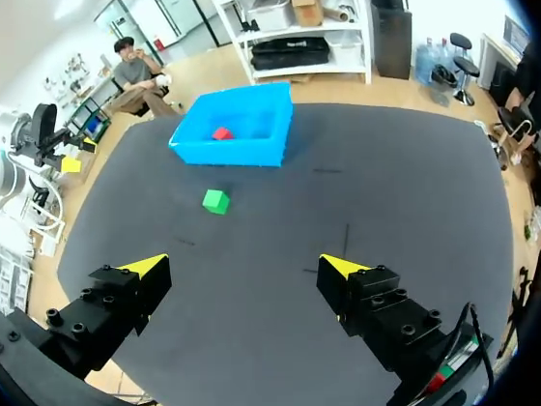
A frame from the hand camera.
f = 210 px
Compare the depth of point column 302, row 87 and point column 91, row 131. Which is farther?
point column 91, row 131
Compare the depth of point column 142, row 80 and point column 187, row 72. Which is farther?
point column 187, row 72
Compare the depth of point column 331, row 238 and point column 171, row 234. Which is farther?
point column 171, row 234
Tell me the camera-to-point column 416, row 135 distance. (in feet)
1.0
